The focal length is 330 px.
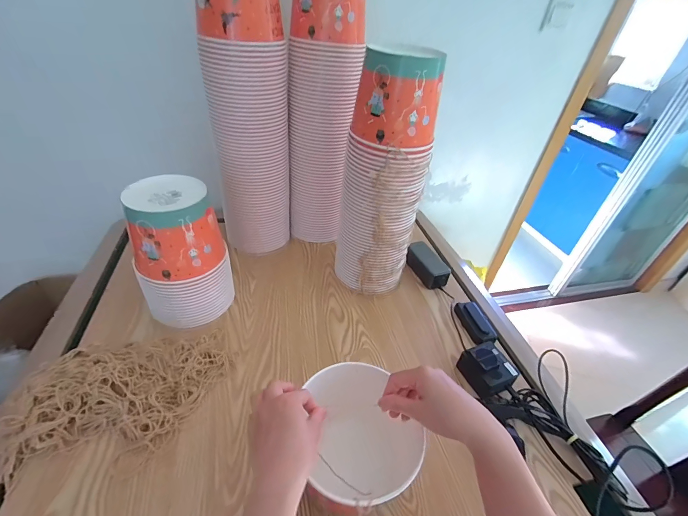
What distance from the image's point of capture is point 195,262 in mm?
564

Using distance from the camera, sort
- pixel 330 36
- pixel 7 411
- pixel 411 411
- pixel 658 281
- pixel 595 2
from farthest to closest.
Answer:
pixel 658 281 > pixel 595 2 > pixel 330 36 > pixel 7 411 > pixel 411 411

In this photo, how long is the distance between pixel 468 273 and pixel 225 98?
0.702 meters

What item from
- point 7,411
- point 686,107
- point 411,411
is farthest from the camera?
point 686,107

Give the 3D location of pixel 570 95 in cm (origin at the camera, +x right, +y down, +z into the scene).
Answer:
(76.1, -54.8, 110.1)

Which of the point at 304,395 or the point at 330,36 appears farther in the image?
the point at 330,36

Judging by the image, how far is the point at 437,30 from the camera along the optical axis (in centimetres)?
133.3

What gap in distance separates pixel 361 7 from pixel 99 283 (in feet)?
2.604

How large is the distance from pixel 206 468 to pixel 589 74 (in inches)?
58.52

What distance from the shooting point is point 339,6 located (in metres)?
0.600

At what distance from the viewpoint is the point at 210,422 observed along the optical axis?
0.502 m

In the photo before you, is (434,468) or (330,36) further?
(330,36)

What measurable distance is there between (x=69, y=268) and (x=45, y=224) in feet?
0.540

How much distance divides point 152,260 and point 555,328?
6.569 ft

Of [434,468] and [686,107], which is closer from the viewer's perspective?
[434,468]

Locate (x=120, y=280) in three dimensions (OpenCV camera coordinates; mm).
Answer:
(-494, 49, 721)

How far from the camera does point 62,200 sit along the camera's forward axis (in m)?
1.053

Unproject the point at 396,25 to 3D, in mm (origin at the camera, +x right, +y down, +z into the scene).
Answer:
(226, -999, 1405)

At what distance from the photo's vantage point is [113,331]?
0.597 metres

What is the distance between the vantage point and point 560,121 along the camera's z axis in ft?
3.768

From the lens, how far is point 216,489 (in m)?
0.441

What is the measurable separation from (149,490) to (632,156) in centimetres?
226.9

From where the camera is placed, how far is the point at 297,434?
32.5 centimetres
